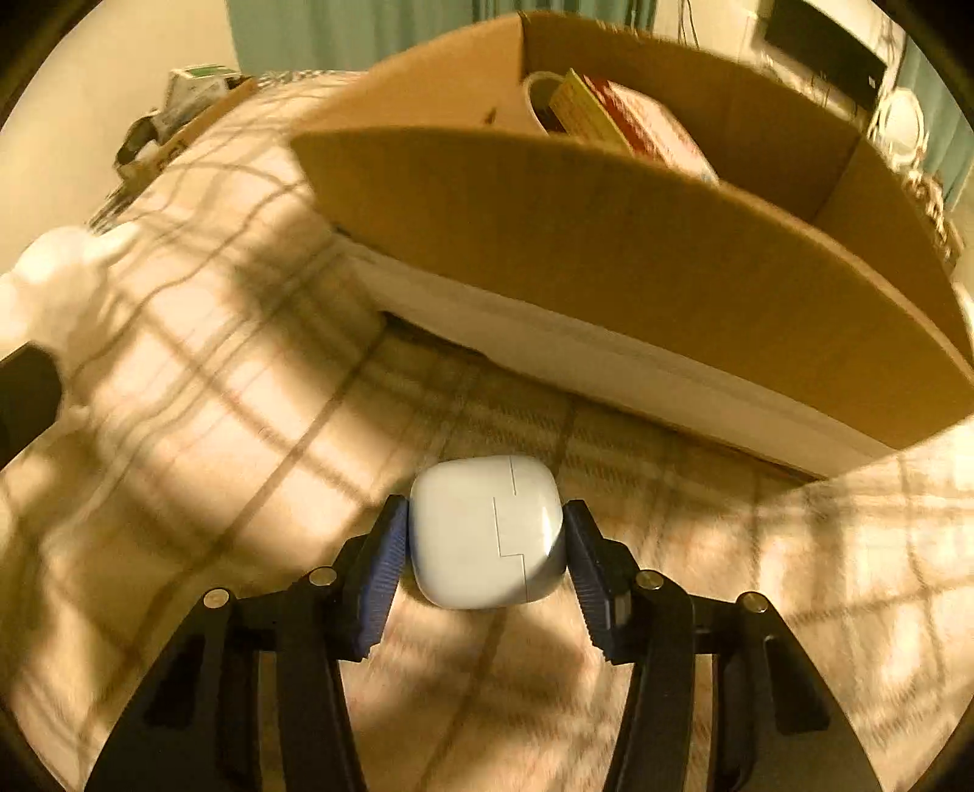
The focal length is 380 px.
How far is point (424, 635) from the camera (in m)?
0.098
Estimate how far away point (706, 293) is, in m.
0.064
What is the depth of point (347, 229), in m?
0.095
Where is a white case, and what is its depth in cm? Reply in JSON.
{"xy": [487, 530], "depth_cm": 10.2}
